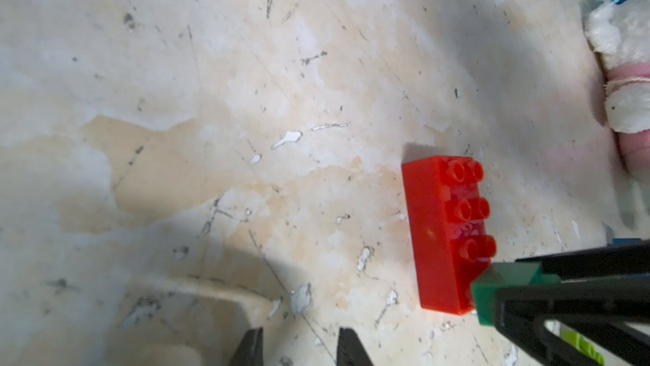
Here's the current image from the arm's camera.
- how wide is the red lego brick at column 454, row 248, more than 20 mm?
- Yep.
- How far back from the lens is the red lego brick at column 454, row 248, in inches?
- The red lego brick at column 454, row 248 sits about 5.1 in away.
